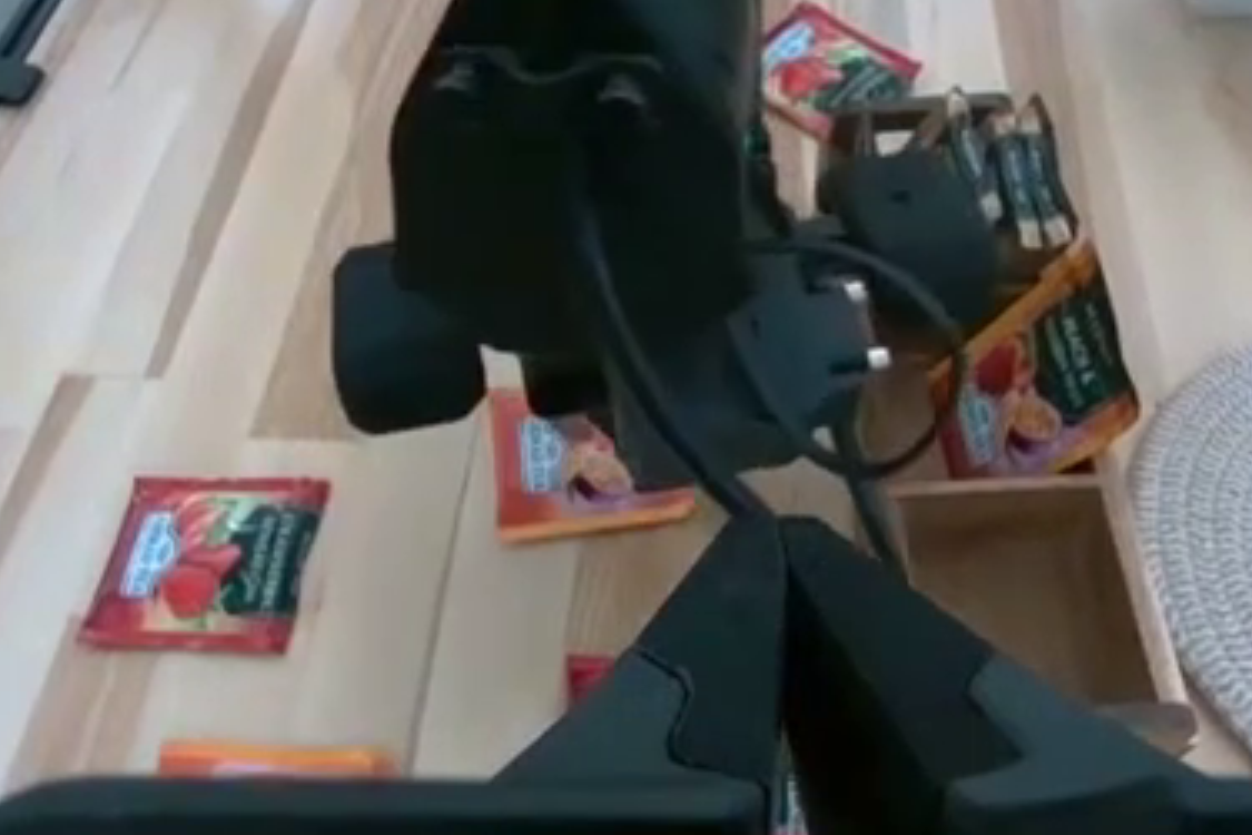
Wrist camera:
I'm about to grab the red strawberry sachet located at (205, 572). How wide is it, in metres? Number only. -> 0.071
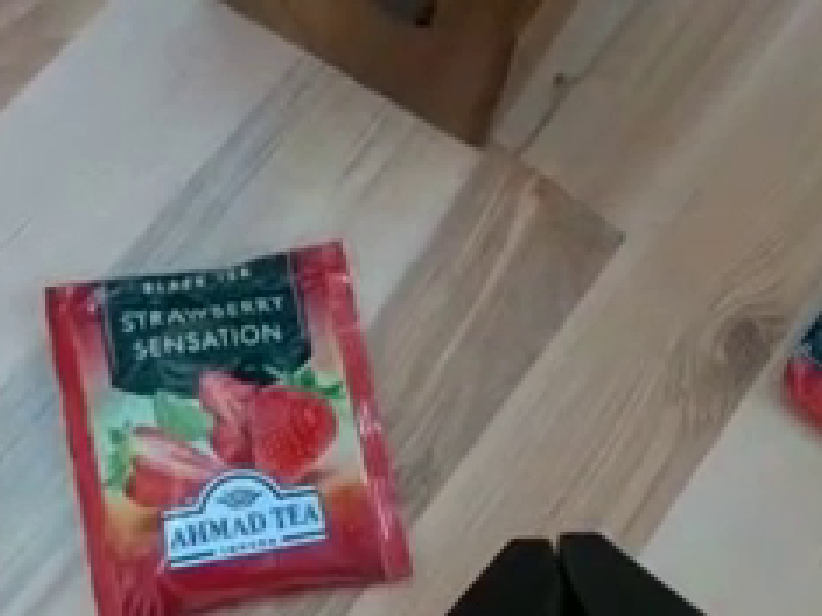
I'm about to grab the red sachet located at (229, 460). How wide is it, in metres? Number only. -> 0.063
